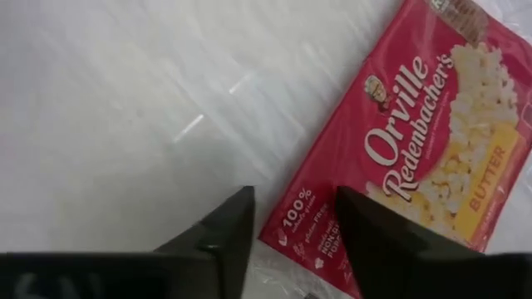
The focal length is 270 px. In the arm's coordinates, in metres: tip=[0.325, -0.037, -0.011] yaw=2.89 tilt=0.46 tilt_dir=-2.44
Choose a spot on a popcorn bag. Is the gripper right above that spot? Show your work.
Popcorn bag: at (426, 137)
Spot straight below the gripper: (292, 197)
Offset right in the image ~ 0.051 m
Offset up in the image ~ 0.026 m
Image right, in the arm's axes = (cos(yaw), sin(yaw)) = (cos(2.89), sin(2.89)) = (-0.969, 0.249)
Image up, in the arm's axes = (-sin(yaw), cos(yaw)) = (-0.249, -0.969)
Move = offset right * image right + offset up * image up = 0.051 * (-0.969, 0.249) + 0.026 * (-0.249, -0.969) = (-0.056, -0.012) m
Target = tip + move = (0.325, -0.037) + (-0.056, -0.012) = (0.269, -0.049) m
Distance to move = sqrt((-0.056)**2 + (-0.012)**2) = 0.057 m
Lined up (within 0.02 m)? 0.057 >= 0.02, so no
